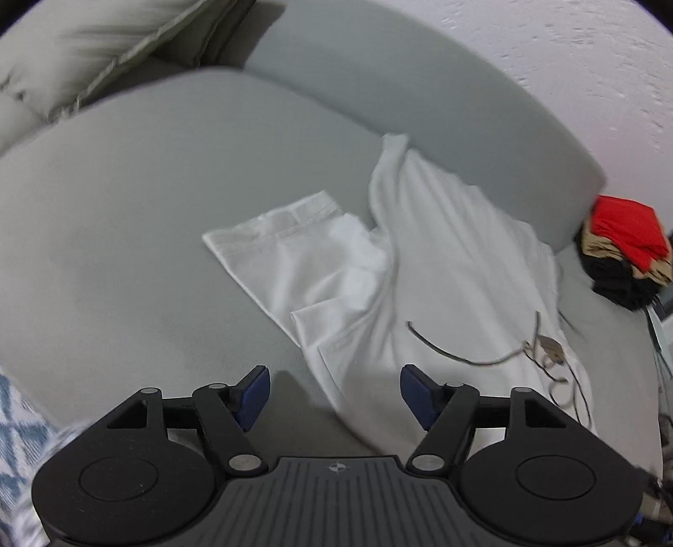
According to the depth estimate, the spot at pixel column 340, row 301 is 230 millimeters from the camera.
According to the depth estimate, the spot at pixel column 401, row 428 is 191 millimeters from the camera.
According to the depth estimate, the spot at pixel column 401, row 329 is 259 millimeters from the camera.
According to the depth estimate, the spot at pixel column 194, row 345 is 175 millimeters from the camera.
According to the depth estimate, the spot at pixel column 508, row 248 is 438 millimeters from the camera.
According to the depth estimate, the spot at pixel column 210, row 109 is 355 millimeters from the camera.
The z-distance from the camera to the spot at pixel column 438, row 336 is 271 millimeters.
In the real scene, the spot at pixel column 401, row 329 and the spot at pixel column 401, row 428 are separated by 91 millimeters, point to point.
